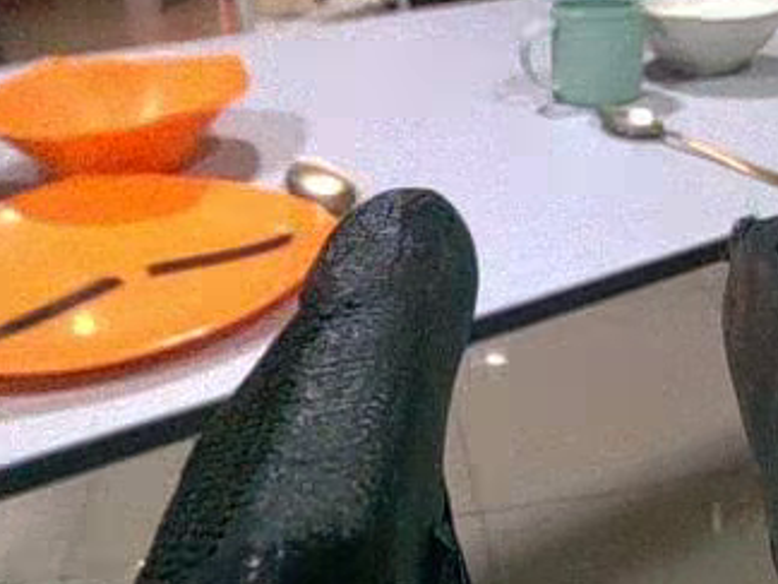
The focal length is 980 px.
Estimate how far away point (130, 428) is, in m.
0.372
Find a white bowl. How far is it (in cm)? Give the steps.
Pixel: (709, 30)
Endpoints: (651, 27), (776, 27)
Size in the image = 776 − 651 = 125 px
Actual size ≈ 10.2 cm
Depth = focal length × actual size / size in the image = 980 × 10.2 / 125 = 80.0 cm
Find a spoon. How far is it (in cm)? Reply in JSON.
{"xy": [635, 121], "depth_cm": 67.1}
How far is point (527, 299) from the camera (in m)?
0.462
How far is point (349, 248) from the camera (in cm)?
8.2
